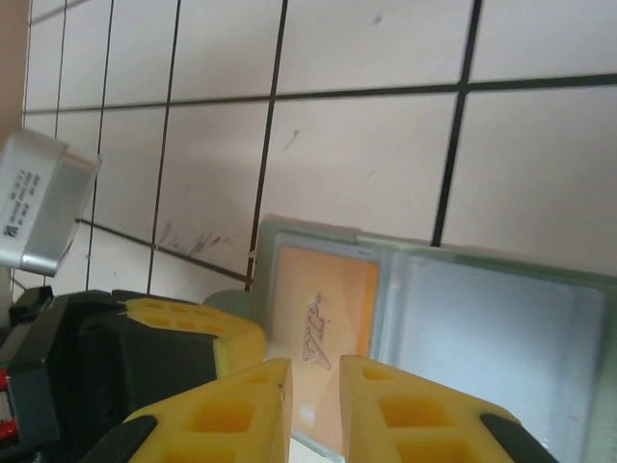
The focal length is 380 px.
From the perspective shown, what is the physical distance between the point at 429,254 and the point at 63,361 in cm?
13.3

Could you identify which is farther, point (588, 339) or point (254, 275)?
point (254, 275)

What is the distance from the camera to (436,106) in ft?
0.491

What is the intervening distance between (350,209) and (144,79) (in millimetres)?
206

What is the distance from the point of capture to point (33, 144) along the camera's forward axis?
0.376 feet

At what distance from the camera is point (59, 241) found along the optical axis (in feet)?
0.400

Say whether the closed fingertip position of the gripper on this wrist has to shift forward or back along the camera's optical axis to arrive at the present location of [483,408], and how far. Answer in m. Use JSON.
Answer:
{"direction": "back", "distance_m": 0.029}

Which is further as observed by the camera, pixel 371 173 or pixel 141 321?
pixel 371 173

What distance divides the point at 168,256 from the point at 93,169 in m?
0.141

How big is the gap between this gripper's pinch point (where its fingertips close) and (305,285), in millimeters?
92

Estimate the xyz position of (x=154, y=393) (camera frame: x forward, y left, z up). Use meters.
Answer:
(0.137, 0.055, -0.057)

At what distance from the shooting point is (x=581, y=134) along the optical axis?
12.1cm

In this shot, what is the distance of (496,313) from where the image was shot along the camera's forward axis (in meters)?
0.134

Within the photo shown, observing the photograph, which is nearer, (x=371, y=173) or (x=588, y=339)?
(x=588, y=339)

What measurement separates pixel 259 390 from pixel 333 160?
0.126 m

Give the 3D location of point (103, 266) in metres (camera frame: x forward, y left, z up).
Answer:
(0.317, 0.171, -0.026)

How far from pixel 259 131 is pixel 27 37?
0.411 meters

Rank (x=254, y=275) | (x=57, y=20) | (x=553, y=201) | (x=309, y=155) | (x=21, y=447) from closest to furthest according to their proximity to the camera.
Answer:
(x=21, y=447), (x=553, y=201), (x=309, y=155), (x=254, y=275), (x=57, y=20)

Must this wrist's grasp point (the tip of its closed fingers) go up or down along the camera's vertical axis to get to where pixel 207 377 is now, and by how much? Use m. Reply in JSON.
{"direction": "down", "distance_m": 0.020}

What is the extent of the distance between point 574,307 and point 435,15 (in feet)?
0.390

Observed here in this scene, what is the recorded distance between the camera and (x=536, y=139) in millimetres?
129

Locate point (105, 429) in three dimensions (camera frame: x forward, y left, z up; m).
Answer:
(0.132, 0.071, -0.068)

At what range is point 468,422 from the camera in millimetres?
60

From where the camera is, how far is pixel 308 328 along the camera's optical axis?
0.183 m

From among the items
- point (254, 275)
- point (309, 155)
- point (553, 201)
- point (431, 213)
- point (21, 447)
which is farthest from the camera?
point (254, 275)

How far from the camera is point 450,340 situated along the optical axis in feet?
0.468

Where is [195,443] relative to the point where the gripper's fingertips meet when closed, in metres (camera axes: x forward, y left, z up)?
(-0.035, 0.019, 0.003)
